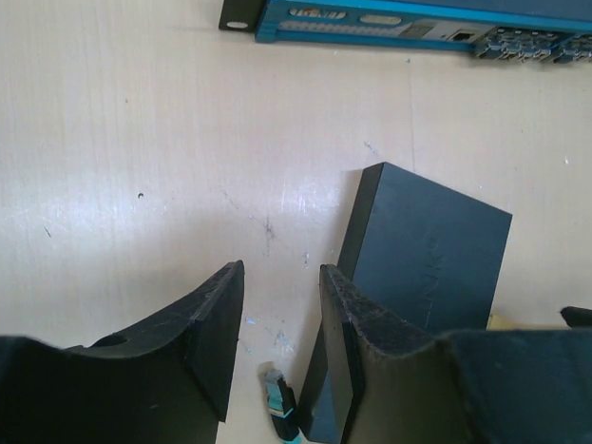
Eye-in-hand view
- From where this photo was taken, how far away is pixel (5, 251)? Measure in centimeters. Digits only.
= 17.5
- Estimate how far from the lens pixel (79, 224) is. Measure in centimeters. Digits only.
= 18.5
- I'd like the distance from the camera to pixel (74, 48). Measure in centimeters. Digits only.
= 18.7
- i need the depth for pixel (105, 137)
Measure in centimeters. Digits only.
= 19.0
- Which object lies further away from the lens, pixel (97, 261) or pixel (309, 79)?
= pixel (309, 79)
- depth from camera for pixel (337, 125)
Measure in centimeters. Digits only.
= 22.8
